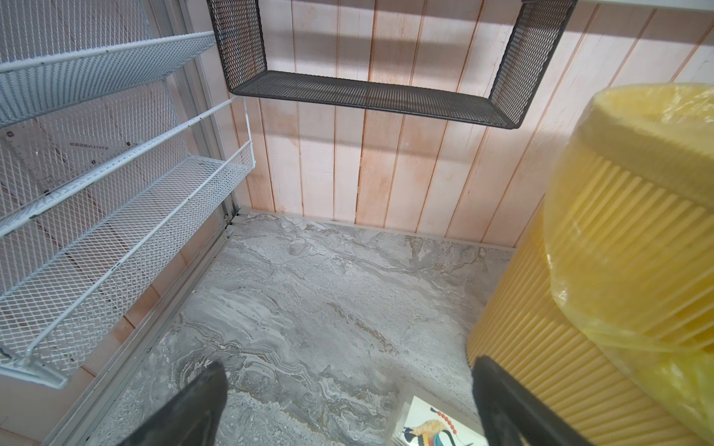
Query: Work out how far pixel <264, 253> is from the camera's viewpoint. No need to be exact. Reply in plain English.
Result: Roughly 46 cm from the viewpoint.
Query: how far away is pixel <153, 352> from the camera in this shot
No need to be exact. Reply in plain English.
Result: Close to 33 cm.
Query: Please report the distance between the lens and pixel <211, 258>. No need to be exact. Reply in plain English.
Result: Pixel <211, 258> sits about 45 cm away.
Query: Is the distance from the camera to pixel <66, 249> greater than the distance to pixel <287, 125>? Return a boolean.
Result: false
Query: distance camera pixel <556, 135>
No need to be exact. Reply in plain English.
Result: 41 cm.
Query: Report the depth value at pixel <53, 231>. No need to be exact. Reply in plain English.
Result: Around 26 cm.
